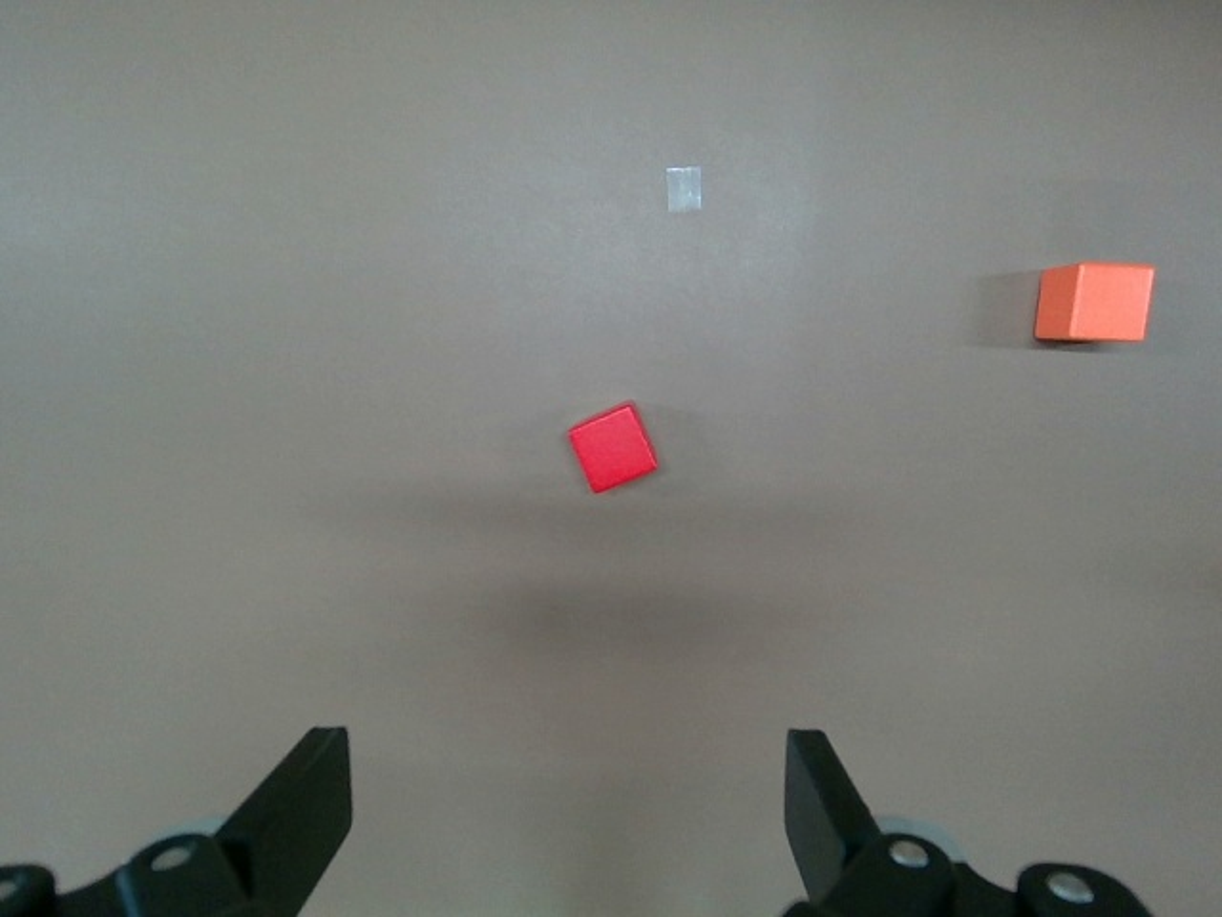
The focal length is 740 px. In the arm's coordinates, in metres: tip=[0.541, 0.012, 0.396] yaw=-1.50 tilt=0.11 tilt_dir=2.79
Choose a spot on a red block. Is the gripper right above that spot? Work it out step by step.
Red block: at (611, 449)
Spot straight below the gripper: (626, 457)
Error right in the picture ≈ -0.011 m
Error up in the picture ≈ 0.005 m
Picture right, in the arm's axes = (cos(yaw), sin(yaw)) = (cos(-1.50), sin(-1.50)) = (0.071, -0.997)
Picture up, in the arm's axes = (-sin(yaw), cos(yaw)) = (0.997, 0.071)
Move = error right × picture right + error up × picture up = -0.011 × (0.071, -0.997) + 0.005 × (0.997, 0.071) = (0.004, 0.011) m
Goal = tip + move = (0.541, 0.012) + (0.004, 0.011) = (0.545, 0.023) m
Length of the move = √(0.004² + 0.011²) = 0.012 m
Lined up (within 0.02 m)? 0.012 < 0.02, so yes
